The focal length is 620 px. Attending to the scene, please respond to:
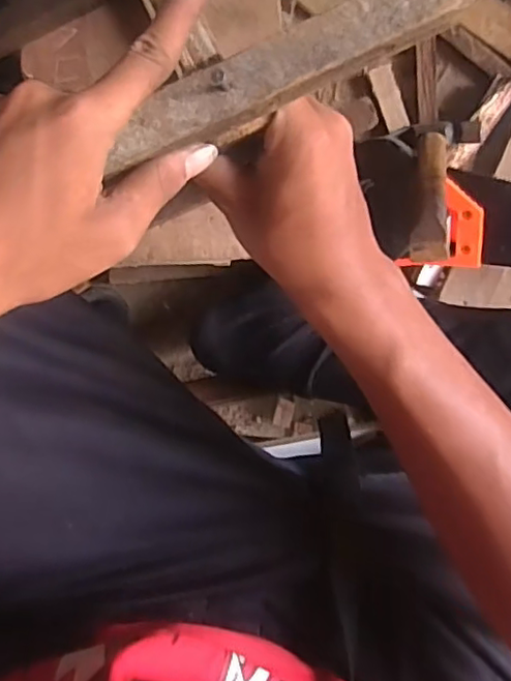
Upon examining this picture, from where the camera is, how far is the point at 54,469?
38.8cm

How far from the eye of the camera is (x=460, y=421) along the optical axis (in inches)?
12.86

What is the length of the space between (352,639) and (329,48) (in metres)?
0.330

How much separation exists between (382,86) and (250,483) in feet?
1.564

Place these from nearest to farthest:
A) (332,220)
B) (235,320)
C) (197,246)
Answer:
(332,220) < (197,246) < (235,320)

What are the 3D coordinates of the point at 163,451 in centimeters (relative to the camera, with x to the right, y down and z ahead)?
(-6.1, 6.8, 41.2)

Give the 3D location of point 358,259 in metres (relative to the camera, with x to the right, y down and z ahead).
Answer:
(0.050, -0.043, 0.317)

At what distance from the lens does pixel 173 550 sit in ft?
1.358

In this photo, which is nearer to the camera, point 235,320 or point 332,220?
point 332,220

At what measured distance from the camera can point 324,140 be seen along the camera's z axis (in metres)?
0.278

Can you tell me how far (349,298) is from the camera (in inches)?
12.50

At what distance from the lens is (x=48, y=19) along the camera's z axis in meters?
0.460

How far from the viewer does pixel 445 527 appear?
1.162ft

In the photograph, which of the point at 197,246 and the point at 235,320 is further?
the point at 235,320

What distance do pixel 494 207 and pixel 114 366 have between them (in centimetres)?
43.7

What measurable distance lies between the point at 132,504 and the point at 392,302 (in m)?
0.208

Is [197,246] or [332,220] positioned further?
[197,246]

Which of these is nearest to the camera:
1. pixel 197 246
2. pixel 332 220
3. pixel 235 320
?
pixel 332 220

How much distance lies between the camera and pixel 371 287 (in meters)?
0.320

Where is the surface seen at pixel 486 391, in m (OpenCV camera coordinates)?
(0.116, 0.022, 0.345)

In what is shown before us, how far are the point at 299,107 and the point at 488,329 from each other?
0.325 m

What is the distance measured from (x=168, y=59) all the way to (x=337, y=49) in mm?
69

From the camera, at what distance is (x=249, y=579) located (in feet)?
1.360
